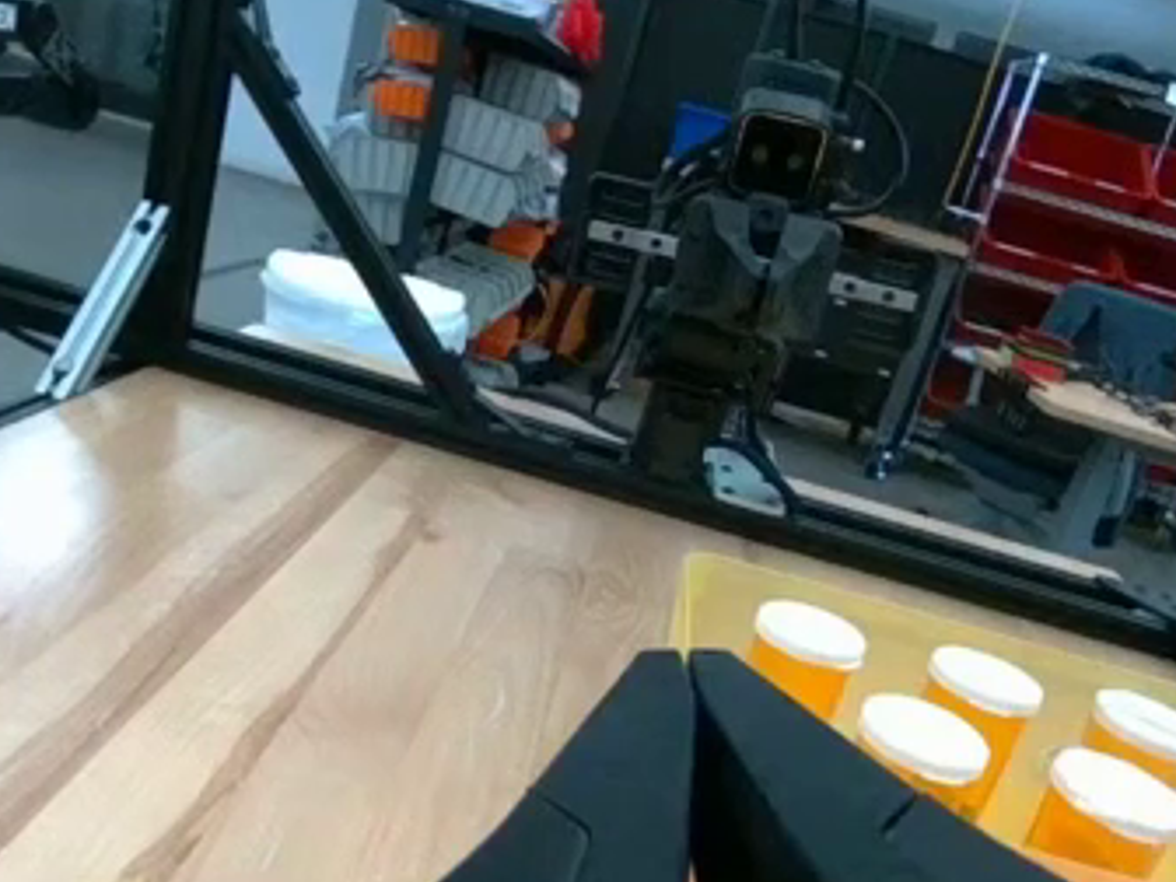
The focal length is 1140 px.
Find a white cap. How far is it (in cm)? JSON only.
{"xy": [925, 740], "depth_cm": 39.3}
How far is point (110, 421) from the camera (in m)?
0.655
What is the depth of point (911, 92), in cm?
407.6
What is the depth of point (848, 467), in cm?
374.9
